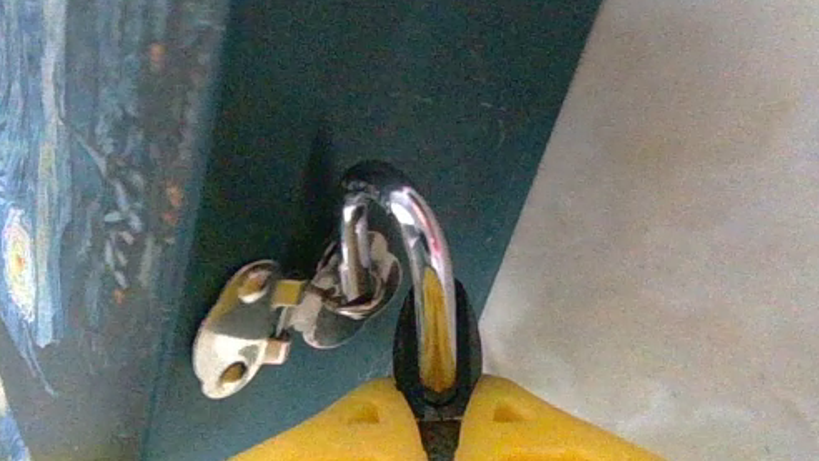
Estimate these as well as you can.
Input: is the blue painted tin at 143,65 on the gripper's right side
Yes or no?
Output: No
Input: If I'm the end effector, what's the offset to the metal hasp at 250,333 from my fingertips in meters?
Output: 0.025 meters left, 0.012 meters up, 0.005 meters forward
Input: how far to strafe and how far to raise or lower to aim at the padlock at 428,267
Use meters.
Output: 0.000 meters left, 0.025 meters up
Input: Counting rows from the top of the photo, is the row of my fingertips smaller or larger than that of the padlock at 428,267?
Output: Larger
